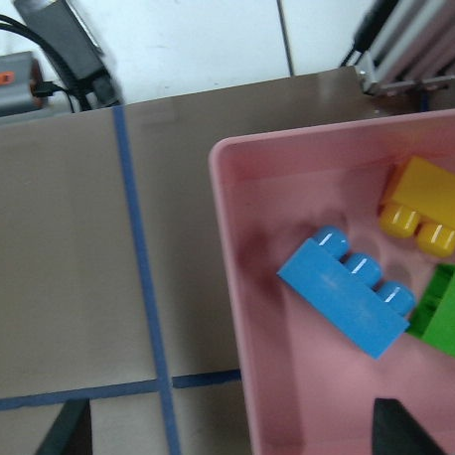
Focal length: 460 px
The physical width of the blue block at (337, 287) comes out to 5.5 centimetres.
